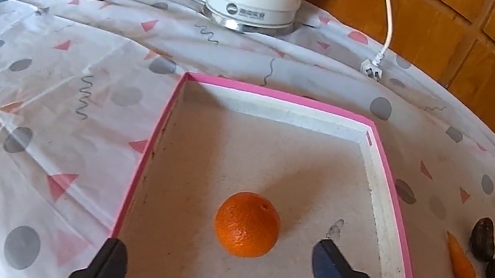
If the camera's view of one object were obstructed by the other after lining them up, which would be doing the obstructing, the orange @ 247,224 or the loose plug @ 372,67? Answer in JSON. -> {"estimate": "the orange"}
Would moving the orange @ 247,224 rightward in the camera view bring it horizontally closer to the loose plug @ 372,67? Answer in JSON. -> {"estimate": "yes"}
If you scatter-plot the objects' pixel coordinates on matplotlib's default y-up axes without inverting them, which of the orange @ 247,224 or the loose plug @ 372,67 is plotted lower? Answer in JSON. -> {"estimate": "the loose plug"}
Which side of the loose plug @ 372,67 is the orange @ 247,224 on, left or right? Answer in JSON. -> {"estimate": "left"}
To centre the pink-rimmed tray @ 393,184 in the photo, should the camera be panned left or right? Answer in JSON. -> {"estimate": "right"}
